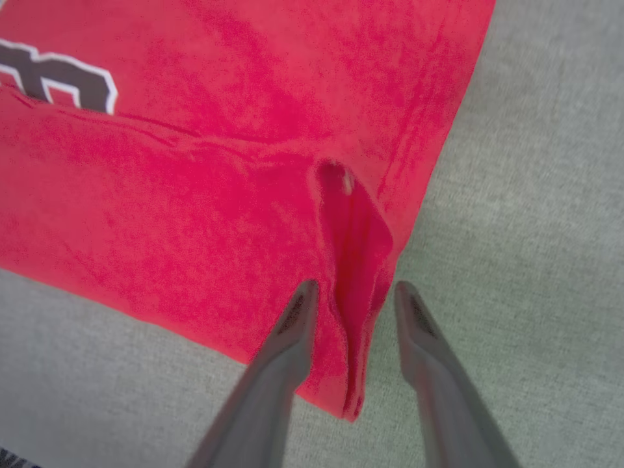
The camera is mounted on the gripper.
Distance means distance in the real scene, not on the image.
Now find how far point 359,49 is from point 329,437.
around 158 millimeters
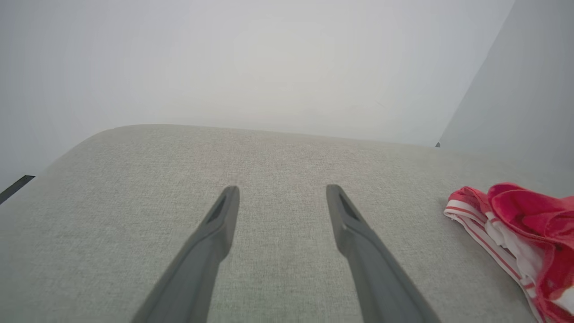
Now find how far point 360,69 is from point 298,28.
around 196 millimeters
